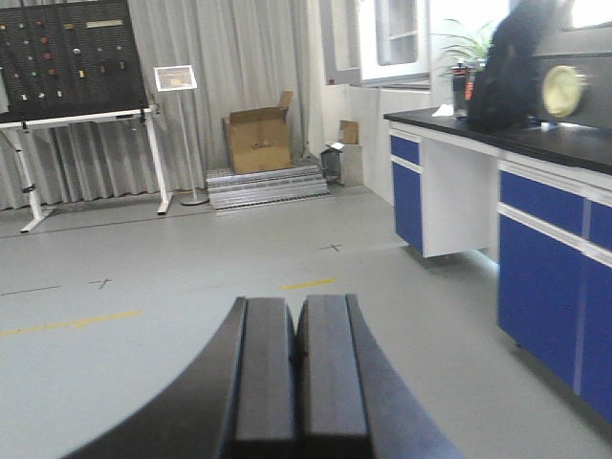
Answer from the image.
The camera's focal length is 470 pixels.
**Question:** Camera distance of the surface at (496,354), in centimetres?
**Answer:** approx. 165.0 cm

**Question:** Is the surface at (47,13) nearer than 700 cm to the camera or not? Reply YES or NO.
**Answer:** YES

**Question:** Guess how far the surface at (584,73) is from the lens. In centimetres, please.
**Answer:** approx. 136.0 cm

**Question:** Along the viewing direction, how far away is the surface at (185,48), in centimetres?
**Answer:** approx. 418.6 cm

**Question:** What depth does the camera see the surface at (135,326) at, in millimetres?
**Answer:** approx. 2091 mm

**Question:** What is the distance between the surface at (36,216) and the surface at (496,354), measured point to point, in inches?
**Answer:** approx. 143.4 in

